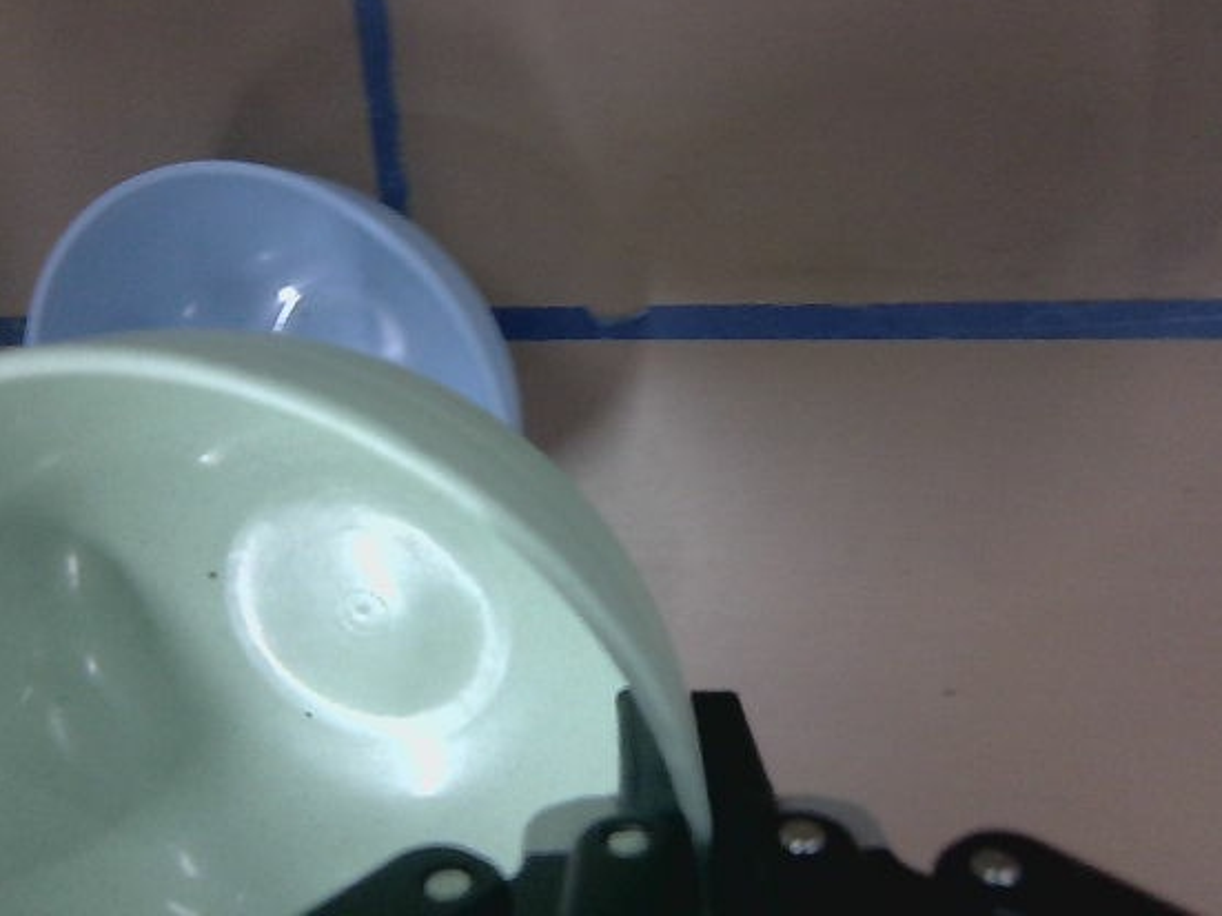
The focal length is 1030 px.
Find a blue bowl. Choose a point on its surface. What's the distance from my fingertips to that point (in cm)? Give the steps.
Where the fingertips would meet: at (681, 755), depth ≈ 16.0 cm
Blue bowl: at (198, 245), depth ≈ 27.7 cm
Forward = object depth - fingertip depth = 27.7 - 16.0 = 11.7 cm
Right of the fingertips ≈ -12.1 cm
Down from the fingertips ≈ -9.5 cm
Straight-line distance = √(forward² + right² + down²) = √(11.7² + (-12.1)² + (-9.5)²) = 19.3 cm
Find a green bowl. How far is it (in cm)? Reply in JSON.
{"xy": [258, 622], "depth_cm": 17.8}
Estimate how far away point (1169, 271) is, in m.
0.245
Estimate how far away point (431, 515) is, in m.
0.165
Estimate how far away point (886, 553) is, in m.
0.284
